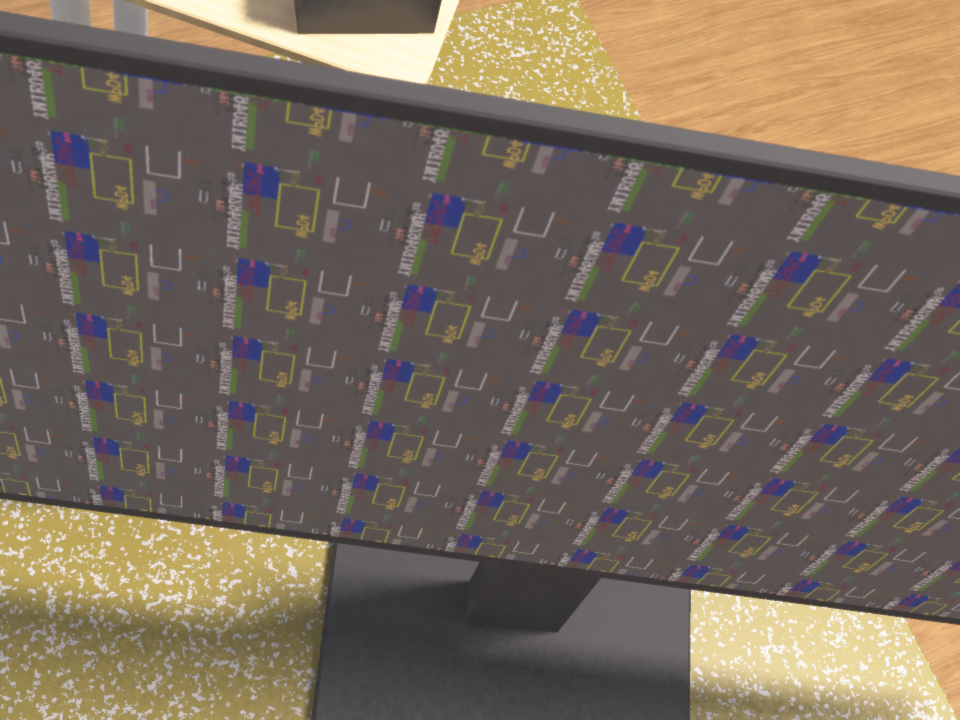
Can you tell how far point <319, 58> is from the camera (mm)? 751
distance point <39, 11> and point <626, 667>
Use mm. 1451
I want to know how far point <319, 58> is from point <597, 641>. Use mm. 376
Is point <1, 692> or point <199, 108> the nearer one? point <199, 108>
Point <922, 30> is it farther from camera than point <626, 667>? Yes
Next, the distance between point <199, 108> and point <922, 30>. Use mm. 2026
